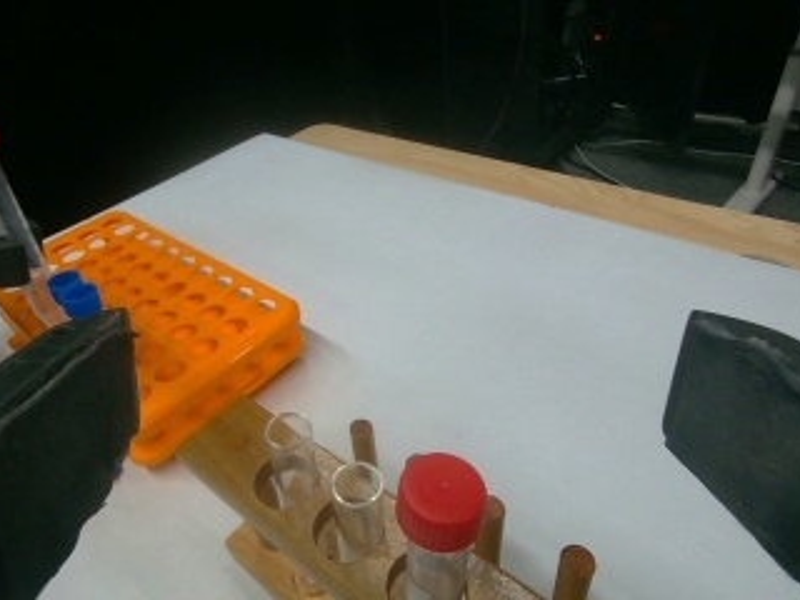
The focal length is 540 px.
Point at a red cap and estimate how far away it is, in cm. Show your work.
Position in the image: (443, 496)
Edges: (429, 547), (452, 455)
Apparent size = sqrt((452 - 429)^2 + (547 - 455)^2) = 95 px
Real size ≈ 2.2 cm
Depth = focal length * real size / apparent size = 540 * 2.2 / 95 = 12.5 cm
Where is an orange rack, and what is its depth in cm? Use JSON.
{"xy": [213, 323], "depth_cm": 32.7}
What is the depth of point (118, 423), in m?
0.081
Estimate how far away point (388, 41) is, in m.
1.574
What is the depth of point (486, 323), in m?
0.361
